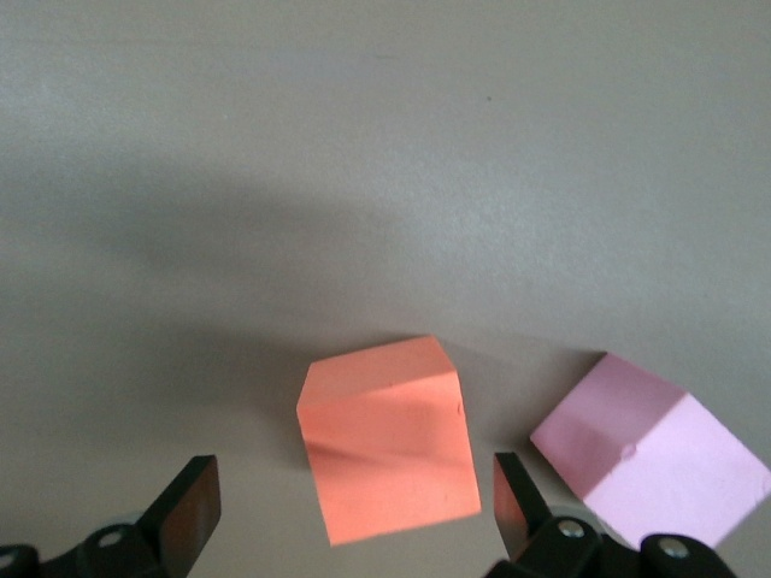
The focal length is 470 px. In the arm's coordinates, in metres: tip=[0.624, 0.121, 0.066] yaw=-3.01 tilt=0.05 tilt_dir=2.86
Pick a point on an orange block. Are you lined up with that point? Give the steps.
Orange block: pixel (381, 414)
Going straight down, the gripper lands at: (357, 448)
Gap right in the picture ≈ 0.009 m
Gap up in the picture ≈ 0.013 m
Picture right, in the arm's axes = (cos(yaw), sin(yaw)) = (cos(-3.01), sin(-3.01)) = (-0.991, -0.131)
Picture up, in the arm's axes = (-sin(yaw), cos(yaw)) = (0.131, -0.991)
Move = gap right × picture right + gap up × picture up = 0.009 × (-0.991, -0.131) + 0.013 × (0.131, -0.991) = (-0.007, -0.014) m
New position = tip + move = (0.624, 0.121) + (-0.007, -0.014) = (0.617, 0.107) m
Distance to move = √((-0.007)² + (-0.014)²) = 0.016 m
Lined up (within 0.02 m)? 0.016 < 0.02, so yes
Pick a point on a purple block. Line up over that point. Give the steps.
Purple block: pixel (648, 460)
Going straight down, the gripper lands at: (357, 448)
Gap right in the picture ≈ 0.115 m
Gap up in the picture ≈ -0.010 m
Picture right, in the arm's axes = (cos(yaw), sin(yaw)) = (cos(-3.01), sin(-3.01)) = (-0.991, -0.131)
Picture up, in the arm's axes = (-sin(yaw), cos(yaw)) = (0.131, -0.991)
Move = gap right × picture right + gap up × picture up = 0.115 × (-0.991, -0.131) + (-0.010) × (0.131, -0.991) = (-0.115, -0.005) m
New position = tip + move = (0.624, 0.121) + (-0.115, -0.005) = (0.509, 0.116) m
Distance to move = √((-0.115)² + (-0.005)²) = 0.115 m
Lined up to begin with (within 0.02 m)? 0.115 ≥ 0.02, so no
